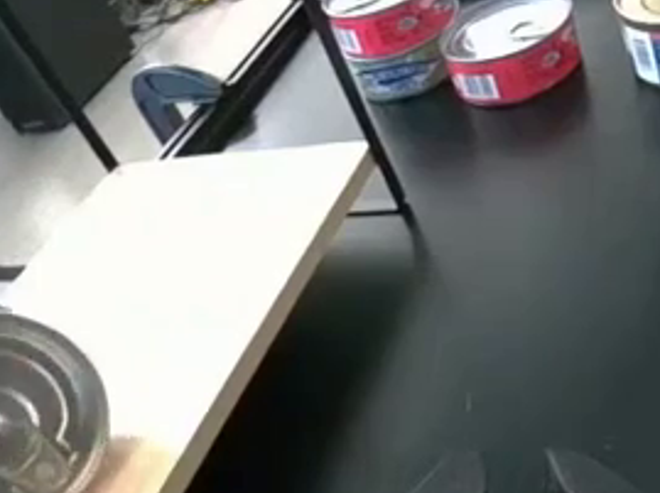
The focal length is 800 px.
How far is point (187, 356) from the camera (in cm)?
35.7
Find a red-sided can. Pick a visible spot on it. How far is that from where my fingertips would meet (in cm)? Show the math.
Where the fingertips would meet: pixel (523, 491), depth ≈ 11.0 cm
Red-sided can: pixel (511, 47), depth ≈ 48.1 cm
Forward = object depth - fingertip depth = 48.1 - 11.0 = 37.1 cm
Right of the fingertips ≈ 2.7 cm
Down from the fingertips ≈ -20.4 cm
Straight-line distance = √(forward² + right² + down²) = √(37.1² + 2.7² + (-20.4)²) = 42.4 cm
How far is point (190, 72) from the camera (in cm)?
62.3
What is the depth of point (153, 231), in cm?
44.7
